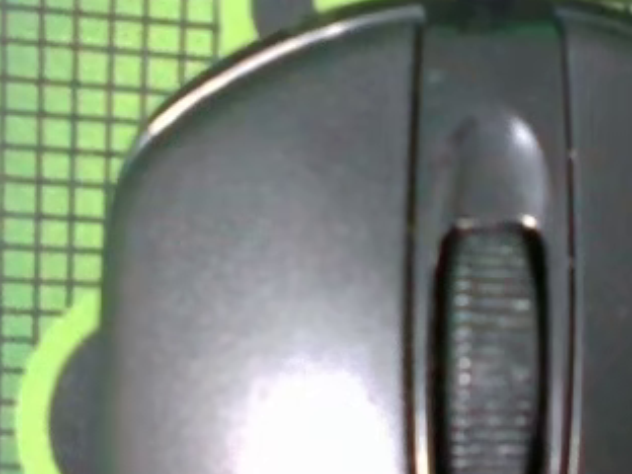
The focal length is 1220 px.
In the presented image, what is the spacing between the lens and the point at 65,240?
0.141 m

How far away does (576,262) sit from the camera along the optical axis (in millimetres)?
84

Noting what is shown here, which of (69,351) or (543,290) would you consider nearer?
(543,290)

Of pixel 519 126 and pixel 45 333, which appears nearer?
pixel 519 126

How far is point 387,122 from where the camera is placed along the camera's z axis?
0.087 m

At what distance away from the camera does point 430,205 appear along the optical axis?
8.4cm

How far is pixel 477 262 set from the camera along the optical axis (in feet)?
0.275

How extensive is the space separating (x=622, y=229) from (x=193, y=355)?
0.031 metres

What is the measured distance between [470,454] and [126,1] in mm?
75

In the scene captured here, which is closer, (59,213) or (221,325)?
(221,325)

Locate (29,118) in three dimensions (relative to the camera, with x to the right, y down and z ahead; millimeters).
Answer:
(-31, -13, 138)

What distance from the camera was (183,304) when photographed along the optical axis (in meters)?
0.087

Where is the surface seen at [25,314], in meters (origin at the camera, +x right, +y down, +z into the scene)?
(-0.032, 0.009, 0.142)

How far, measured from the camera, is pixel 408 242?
8.4 centimetres

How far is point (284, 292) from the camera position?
0.085 meters

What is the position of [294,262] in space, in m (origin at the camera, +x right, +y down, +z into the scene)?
(-0.001, 0.002, 0.085)

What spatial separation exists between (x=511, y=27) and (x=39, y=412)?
0.079 m

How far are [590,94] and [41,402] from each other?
81 millimetres

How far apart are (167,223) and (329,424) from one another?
0.060 ft

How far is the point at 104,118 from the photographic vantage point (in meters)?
0.139
